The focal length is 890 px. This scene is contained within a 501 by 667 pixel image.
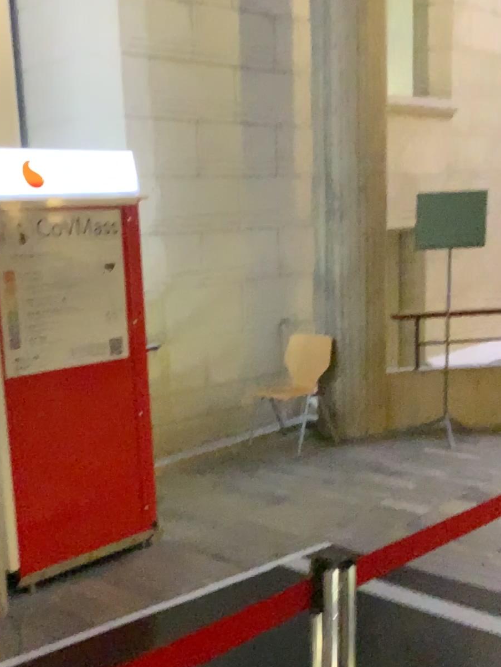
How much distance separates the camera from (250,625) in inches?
45.9

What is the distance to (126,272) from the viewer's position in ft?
14.6

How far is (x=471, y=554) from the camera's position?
14.9 ft

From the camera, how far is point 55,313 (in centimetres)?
416

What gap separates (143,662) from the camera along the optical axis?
3.28ft

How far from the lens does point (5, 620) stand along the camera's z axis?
3.74 metres

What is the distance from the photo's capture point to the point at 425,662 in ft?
10.6

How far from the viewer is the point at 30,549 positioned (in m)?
4.12

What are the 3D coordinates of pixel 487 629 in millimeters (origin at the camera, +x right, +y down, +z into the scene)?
(968, 1206, 3590)

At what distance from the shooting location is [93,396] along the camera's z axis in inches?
172

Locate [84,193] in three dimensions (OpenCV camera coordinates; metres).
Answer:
(-0.79, -0.66, 4.21)

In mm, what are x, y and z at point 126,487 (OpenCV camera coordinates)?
(-646, 805, 4549)
